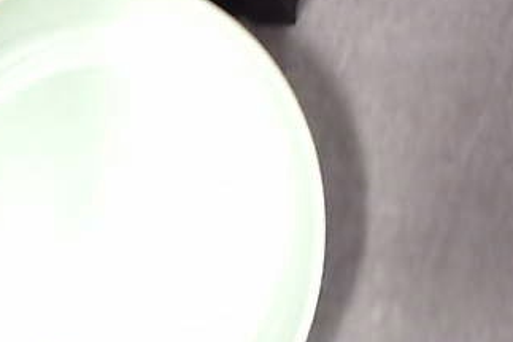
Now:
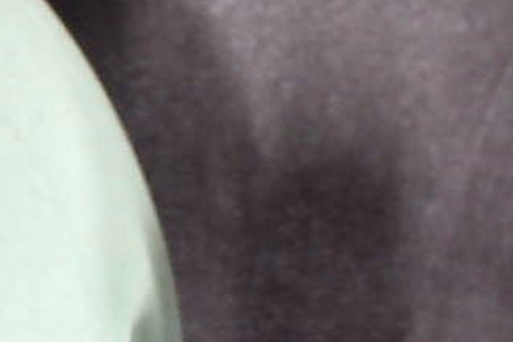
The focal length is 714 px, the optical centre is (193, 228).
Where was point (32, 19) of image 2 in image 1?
[250, 62]
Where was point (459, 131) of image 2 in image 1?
[465, 130]
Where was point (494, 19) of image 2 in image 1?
[483, 78]
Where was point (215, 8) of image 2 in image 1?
[336, 69]
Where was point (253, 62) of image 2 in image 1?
[356, 96]
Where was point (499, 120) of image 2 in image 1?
[486, 125]
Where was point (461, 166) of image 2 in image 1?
[466, 148]
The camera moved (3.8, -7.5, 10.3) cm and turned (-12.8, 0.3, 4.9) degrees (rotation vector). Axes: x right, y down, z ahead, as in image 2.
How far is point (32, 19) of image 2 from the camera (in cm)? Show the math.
Same point in image 1: (250, 62)
Lens distortion: small
Corrected for the turn = (250, 62) rotated by (12.8, -0.3, -4.9) degrees = (228, -123)
Disparity in x = 228 − 32 = 196 px
Pixels from centre = 228 − 193 = 35 px
Depth = (focal length × move right − pixels from centre × move ahead) / disparity = (714 × 3.8 − 35 × 10.3) / 196 = (2713.2 − 360.5) / 196 = 2352.7 / 196 = 12.0 cm
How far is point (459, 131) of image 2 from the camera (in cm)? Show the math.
Same point in image 1: (465, 130)
Lens distortion: small
Corrected for the turn = (465, 130) rotated by (12.8, -0.3, -4.9) degrees = (460, -65)
Disparity in y = -65 − 131 = -196 px
Pixels from centre = -65 − 228 = -293 px
Depth = (focal length × move down − pixels from centre × move ahead) / disparity = (714 × (-7.5) − (-293) × 10.3) / (-196) = (-5355 − (-3017.9)) / (-196) = -2337.1 / (-196) = 11.9 cm
